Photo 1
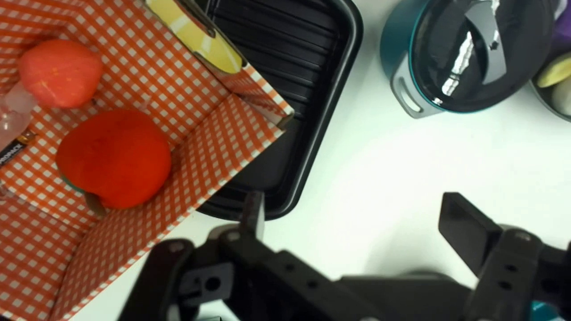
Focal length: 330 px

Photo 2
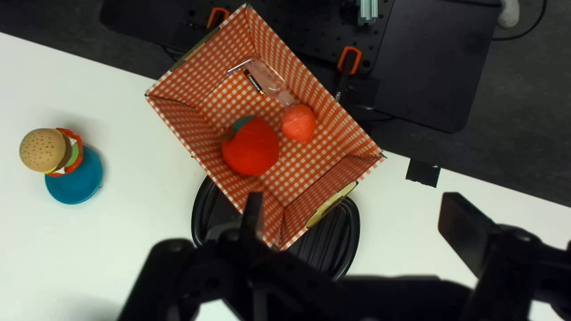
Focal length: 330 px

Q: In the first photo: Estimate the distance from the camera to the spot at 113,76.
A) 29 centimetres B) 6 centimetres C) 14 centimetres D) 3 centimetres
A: A
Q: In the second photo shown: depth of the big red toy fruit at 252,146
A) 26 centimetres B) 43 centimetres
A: B
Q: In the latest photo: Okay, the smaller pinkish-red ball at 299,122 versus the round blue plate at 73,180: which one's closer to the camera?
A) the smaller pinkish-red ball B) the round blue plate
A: A
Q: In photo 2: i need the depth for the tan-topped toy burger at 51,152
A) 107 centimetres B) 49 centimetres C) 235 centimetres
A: B
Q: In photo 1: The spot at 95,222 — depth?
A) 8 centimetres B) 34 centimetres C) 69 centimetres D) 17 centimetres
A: B
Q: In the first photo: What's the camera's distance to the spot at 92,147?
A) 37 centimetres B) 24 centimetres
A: B
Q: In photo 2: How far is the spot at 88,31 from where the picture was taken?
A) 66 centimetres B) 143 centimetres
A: B
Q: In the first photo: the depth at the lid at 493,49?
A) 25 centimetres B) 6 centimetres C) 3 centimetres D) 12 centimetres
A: A
